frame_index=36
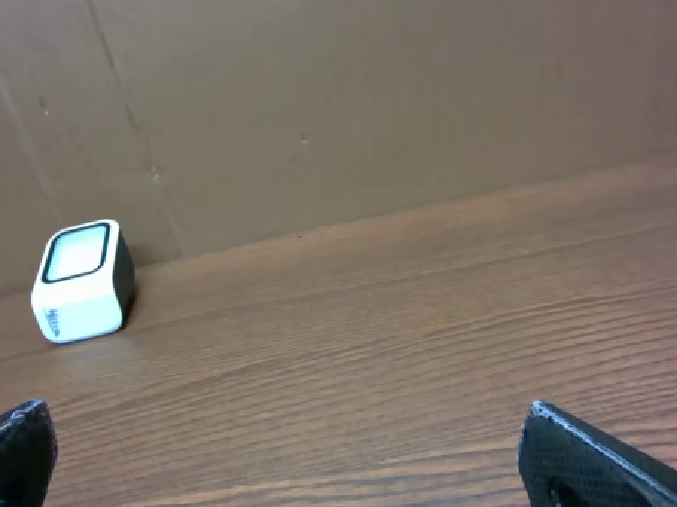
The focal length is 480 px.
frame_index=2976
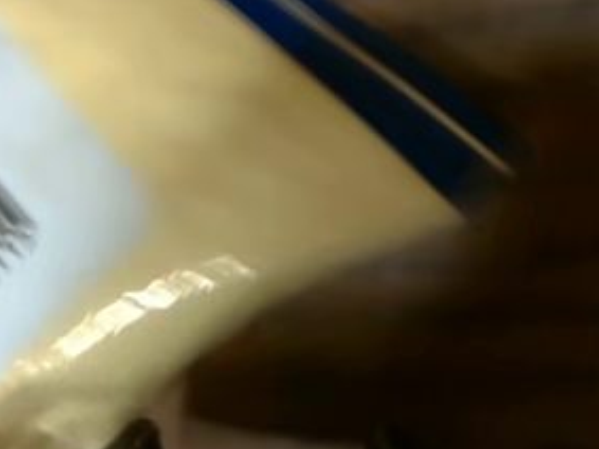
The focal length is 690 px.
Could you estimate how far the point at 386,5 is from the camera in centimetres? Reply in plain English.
9.3 cm or so.
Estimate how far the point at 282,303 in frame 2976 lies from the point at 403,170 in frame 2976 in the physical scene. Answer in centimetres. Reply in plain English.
Just about 2.7 cm.
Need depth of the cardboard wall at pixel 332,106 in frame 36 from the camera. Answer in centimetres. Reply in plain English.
The camera is 57.6 cm from the cardboard wall at pixel 332,106 in frame 36.
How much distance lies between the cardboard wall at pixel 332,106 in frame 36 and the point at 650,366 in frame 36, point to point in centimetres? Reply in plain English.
That's roughly 40.4 cm.
